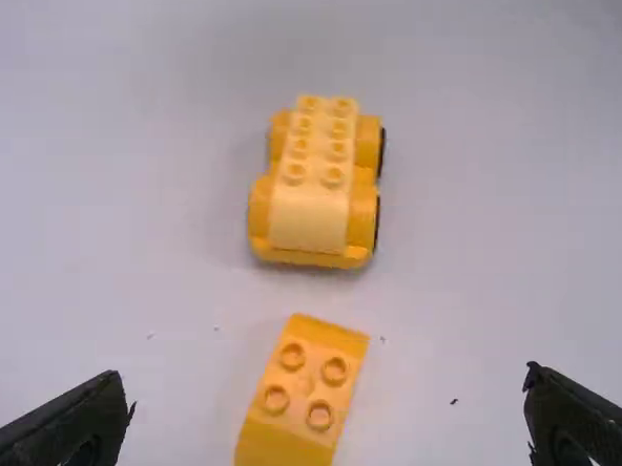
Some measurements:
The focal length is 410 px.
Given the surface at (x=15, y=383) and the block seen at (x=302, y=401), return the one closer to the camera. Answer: The closer one is the block seen at (x=302, y=401).
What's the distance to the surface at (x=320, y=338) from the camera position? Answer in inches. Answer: It's roughly 6.0 in from the lens.
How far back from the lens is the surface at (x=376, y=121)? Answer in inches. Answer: Depth: 8.1 in.
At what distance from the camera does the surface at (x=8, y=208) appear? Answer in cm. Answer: It's roughly 22.2 cm from the lens.
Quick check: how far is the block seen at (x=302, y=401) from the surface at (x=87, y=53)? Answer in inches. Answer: About 11.9 in apart.
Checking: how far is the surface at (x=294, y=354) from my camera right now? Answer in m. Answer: Depth: 0.150 m.
